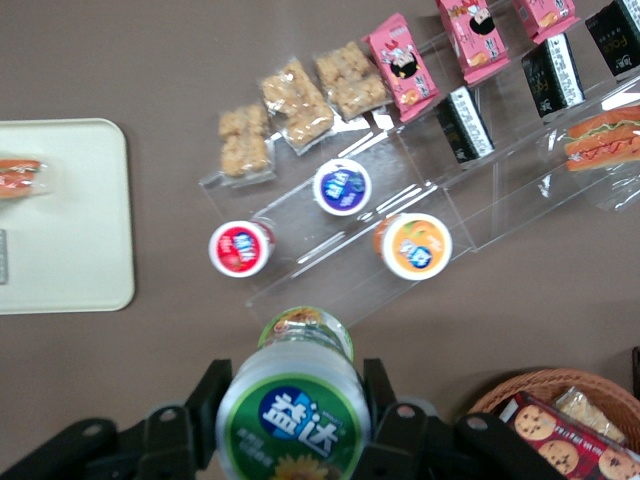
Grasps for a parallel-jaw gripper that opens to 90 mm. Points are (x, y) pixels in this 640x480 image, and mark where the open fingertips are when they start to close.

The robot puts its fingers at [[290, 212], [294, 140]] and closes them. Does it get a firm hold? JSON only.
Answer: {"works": false, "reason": "misses"}

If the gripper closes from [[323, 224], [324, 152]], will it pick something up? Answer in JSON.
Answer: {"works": true}

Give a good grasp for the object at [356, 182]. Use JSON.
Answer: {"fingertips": [[307, 217], [375, 162]]}

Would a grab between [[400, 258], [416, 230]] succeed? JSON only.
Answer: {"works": false, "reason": "too_narrow"}

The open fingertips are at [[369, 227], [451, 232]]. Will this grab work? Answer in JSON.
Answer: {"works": true}

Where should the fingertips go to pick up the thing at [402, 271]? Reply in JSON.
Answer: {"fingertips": [[397, 285], [421, 203]]}

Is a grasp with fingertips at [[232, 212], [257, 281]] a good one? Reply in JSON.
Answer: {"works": true}

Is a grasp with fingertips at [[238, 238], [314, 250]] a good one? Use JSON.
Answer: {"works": false, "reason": "finger_hits_object"}

